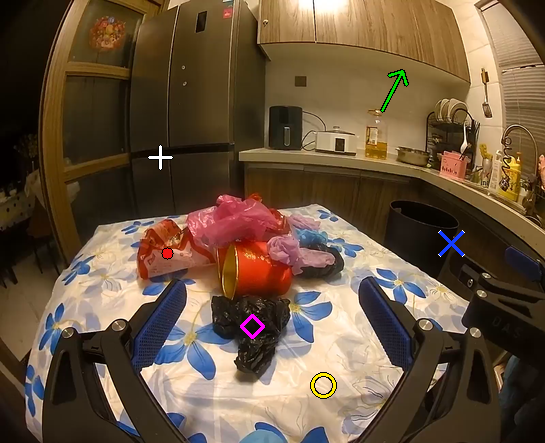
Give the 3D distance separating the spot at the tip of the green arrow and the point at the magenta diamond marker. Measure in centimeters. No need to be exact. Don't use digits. one hundred eighty-two centimetres
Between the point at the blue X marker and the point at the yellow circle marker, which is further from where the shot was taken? the point at the blue X marker
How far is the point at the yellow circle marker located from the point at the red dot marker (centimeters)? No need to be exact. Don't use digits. twenty-eight centimetres
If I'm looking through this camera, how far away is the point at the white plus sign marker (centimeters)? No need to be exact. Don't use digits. one hundred two centimetres
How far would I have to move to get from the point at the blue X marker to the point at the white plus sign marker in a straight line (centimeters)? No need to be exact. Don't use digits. one hundred thirty-three centimetres
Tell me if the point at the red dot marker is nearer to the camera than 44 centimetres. yep
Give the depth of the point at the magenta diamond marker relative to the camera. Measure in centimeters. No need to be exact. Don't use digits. nineteen centimetres
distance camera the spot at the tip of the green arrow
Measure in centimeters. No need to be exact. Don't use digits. one hundred five centimetres
